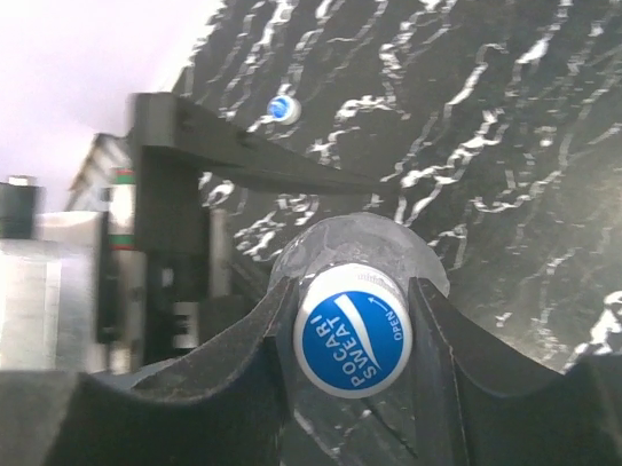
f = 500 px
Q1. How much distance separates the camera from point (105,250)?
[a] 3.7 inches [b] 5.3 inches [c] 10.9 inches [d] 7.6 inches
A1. d

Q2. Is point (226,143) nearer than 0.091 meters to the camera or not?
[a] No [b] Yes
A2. a

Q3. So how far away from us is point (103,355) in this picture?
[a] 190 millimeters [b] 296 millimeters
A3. a

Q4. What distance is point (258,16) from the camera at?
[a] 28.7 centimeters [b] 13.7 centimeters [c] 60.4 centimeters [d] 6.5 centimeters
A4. c

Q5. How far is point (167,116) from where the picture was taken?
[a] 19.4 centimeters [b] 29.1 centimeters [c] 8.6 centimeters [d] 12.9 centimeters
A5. a

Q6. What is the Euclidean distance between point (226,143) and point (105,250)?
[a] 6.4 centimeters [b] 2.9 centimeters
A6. a

